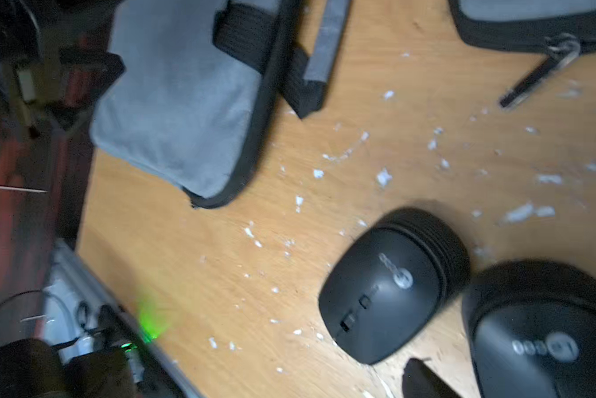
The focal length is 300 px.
Which way should the gripper move sideways to back away from the black mouse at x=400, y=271, left or right, from the camera's view?
Answer:
left
Which of the gripper's sides, left or right, faces the black mouse from the wrist camera's view?
Answer:
right
